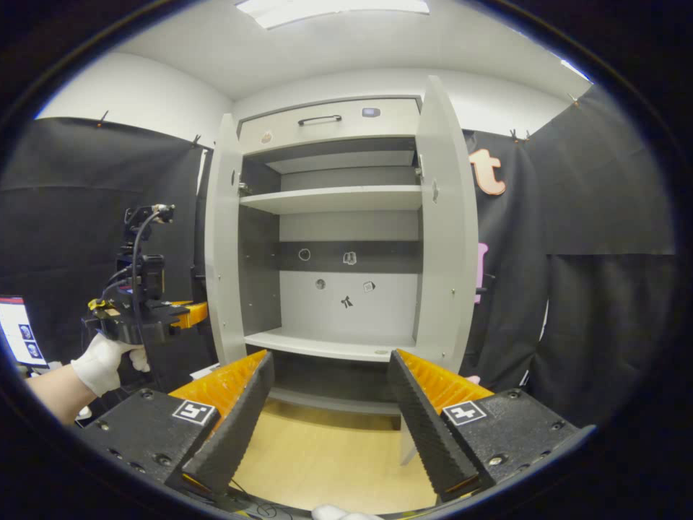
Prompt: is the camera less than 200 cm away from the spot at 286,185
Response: yes

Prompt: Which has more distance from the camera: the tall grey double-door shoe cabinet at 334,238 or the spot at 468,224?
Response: tall grey double-door shoe cabinet at 334,238

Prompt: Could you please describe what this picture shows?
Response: A wide-angle view shows a pair of black and orange gripper jaws in front of an open, nearly empty grey and white storage unit, with black drapes on either side and a white-gloved hand holding another device at the left.

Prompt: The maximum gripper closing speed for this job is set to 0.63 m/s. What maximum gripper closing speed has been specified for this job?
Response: 0.63 m/s

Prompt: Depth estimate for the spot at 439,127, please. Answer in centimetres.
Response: 26.2

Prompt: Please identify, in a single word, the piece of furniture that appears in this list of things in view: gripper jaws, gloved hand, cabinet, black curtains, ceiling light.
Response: Cabinet

